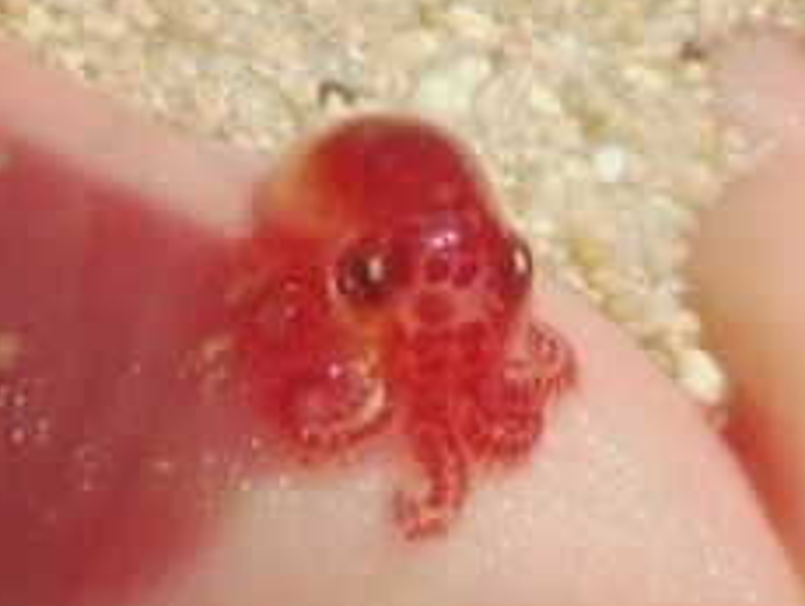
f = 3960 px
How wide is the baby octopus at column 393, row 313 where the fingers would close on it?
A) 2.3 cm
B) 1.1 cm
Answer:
B)
